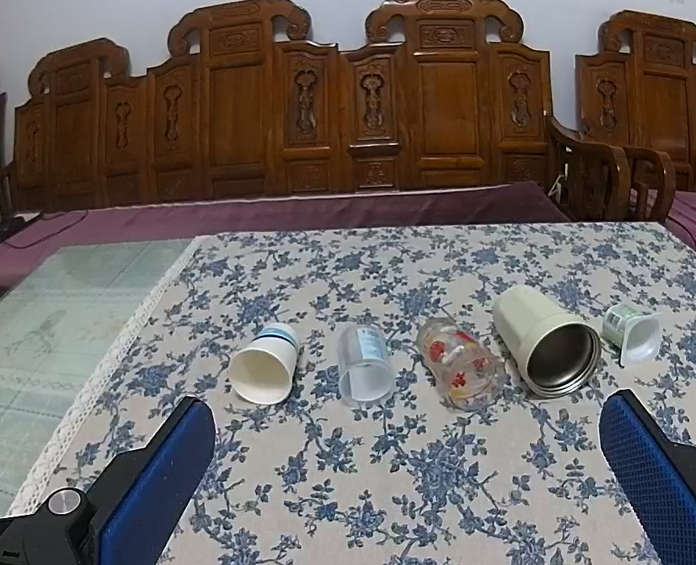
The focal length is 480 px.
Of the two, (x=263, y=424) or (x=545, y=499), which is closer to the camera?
(x=545, y=499)

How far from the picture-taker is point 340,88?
149.1cm

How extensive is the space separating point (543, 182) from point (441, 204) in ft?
1.314

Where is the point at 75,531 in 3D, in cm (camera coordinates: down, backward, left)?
(4.4, -6.7, 5.0)

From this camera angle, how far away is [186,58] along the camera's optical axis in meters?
1.509

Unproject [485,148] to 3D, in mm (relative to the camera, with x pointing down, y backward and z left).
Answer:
(-440, -1485, -443)

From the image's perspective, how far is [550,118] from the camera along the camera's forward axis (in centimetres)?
141.4

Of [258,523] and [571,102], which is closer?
[258,523]

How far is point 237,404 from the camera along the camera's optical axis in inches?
20.34

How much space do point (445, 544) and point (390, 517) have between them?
5.2 centimetres

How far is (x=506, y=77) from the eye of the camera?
1421mm

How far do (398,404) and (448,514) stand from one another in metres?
0.150

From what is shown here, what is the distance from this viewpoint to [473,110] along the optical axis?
1461mm

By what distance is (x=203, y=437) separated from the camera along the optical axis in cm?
11.3

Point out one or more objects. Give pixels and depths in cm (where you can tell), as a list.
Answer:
- white paper cup [267, 361]: 49.7 cm
- clear plastic cup [365, 363]

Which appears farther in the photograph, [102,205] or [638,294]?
[102,205]

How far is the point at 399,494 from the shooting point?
1.282ft

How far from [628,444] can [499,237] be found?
816 mm
